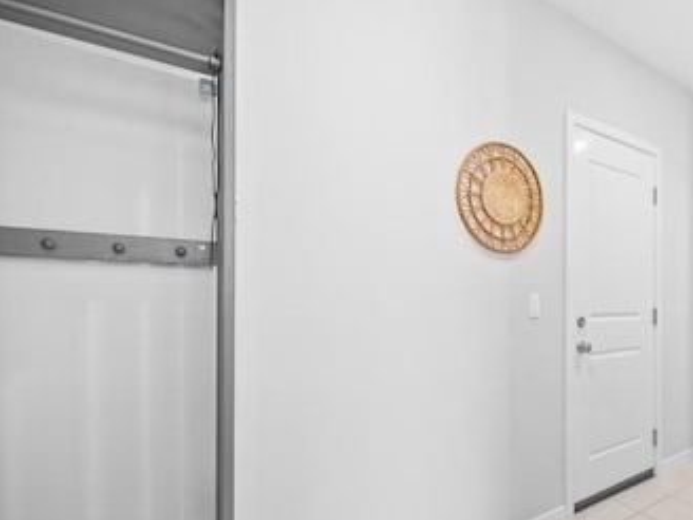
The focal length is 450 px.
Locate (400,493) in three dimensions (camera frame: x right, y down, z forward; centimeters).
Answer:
(23, 93, 171)

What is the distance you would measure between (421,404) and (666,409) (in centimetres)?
201

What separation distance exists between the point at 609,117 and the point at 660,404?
187 cm

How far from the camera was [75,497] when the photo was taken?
139 cm

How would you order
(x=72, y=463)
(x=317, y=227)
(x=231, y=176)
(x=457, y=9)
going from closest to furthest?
(x=231, y=176) < (x=72, y=463) < (x=317, y=227) < (x=457, y=9)

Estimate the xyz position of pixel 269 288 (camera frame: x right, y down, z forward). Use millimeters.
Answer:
(-206, 104, 1575)

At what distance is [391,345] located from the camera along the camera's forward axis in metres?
1.74

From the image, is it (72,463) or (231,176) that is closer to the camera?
(231,176)

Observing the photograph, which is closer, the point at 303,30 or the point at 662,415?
the point at 303,30

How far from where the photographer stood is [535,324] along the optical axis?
2.03 metres

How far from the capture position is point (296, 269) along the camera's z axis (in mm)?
1617

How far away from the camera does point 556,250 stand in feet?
6.93

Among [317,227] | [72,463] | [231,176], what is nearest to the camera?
[231,176]

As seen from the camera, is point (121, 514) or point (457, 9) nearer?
point (121, 514)

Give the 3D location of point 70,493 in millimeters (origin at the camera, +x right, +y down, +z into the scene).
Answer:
(-674, 629, 1388)

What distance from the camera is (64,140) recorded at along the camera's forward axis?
147cm

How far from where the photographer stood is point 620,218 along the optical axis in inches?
93.2

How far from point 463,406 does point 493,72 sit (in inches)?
60.4

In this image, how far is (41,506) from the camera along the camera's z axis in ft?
4.47

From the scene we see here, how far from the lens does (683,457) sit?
254 centimetres

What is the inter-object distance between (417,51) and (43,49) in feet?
3.82

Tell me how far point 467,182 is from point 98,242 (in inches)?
50.9

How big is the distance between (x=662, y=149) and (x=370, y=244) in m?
2.28
